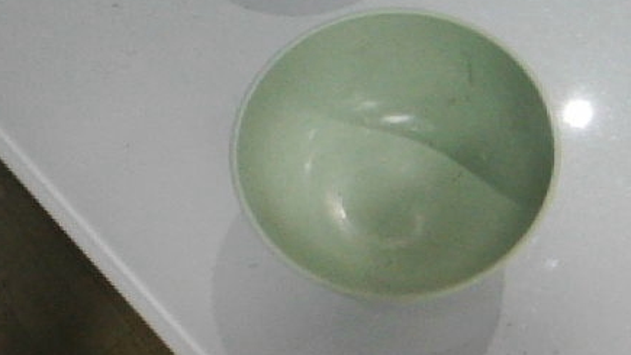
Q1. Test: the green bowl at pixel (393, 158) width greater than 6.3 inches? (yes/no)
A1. No.

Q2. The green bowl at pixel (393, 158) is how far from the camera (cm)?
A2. 33.4 centimeters or so.

